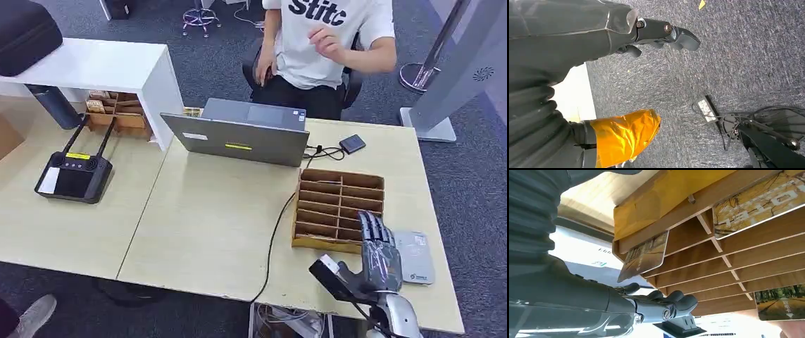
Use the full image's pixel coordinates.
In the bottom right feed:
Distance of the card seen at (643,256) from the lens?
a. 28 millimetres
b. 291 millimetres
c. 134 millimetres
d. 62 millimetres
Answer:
c.
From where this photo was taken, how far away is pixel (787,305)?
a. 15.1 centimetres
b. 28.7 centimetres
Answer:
a.
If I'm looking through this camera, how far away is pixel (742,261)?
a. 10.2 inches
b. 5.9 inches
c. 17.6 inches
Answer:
b.
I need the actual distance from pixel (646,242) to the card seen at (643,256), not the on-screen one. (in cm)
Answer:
1.9 centimetres.
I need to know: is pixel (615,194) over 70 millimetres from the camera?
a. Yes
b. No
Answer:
a.
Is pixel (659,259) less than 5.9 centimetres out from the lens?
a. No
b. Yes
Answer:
a.
